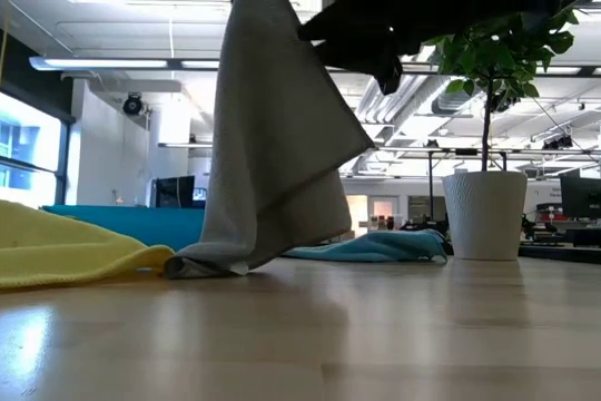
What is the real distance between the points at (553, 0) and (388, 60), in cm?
14.2
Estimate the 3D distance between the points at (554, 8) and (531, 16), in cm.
2.1
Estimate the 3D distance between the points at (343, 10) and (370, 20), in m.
0.03
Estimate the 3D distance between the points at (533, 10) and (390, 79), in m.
0.13
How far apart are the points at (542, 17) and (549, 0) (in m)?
0.01
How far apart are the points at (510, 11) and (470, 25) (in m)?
0.04
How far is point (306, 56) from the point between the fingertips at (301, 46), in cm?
1.4
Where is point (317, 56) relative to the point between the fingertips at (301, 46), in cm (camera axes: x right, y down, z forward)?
1.6, 0.5, 1.1
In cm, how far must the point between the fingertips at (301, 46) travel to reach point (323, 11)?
3.6
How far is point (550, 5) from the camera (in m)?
0.30
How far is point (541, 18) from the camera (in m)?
0.31
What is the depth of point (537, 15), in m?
0.31
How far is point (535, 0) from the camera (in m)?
0.31
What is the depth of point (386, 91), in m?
0.39
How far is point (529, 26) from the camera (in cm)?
32.5
